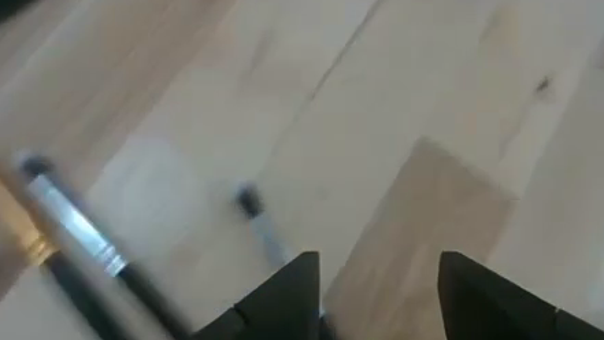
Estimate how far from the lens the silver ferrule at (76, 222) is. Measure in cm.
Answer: 15.4 cm
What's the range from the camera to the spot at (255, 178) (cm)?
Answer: 16.2 cm
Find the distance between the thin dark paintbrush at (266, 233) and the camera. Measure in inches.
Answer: 6.2 in
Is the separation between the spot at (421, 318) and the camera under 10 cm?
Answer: Nope
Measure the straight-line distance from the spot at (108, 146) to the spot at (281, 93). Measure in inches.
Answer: 2.5 in
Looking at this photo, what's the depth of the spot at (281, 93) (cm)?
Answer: 17.0 cm
